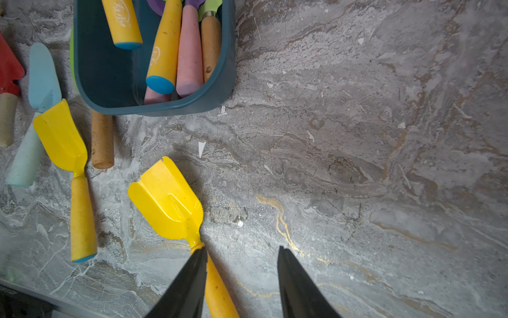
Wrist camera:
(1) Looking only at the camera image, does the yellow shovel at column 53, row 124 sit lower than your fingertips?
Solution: No.
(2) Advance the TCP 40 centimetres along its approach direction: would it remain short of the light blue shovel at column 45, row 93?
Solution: No.
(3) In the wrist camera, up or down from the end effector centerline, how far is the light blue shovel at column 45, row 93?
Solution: 5 centimetres up.
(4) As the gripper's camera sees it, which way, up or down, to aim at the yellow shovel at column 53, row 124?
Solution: Up.
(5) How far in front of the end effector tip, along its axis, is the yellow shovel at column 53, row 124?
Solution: ~18 centimetres.
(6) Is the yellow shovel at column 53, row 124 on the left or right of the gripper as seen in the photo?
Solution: Left.
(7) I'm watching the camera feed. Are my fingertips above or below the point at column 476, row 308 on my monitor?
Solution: Above.
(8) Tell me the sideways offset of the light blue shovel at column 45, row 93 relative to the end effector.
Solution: 31 centimetres to the left.
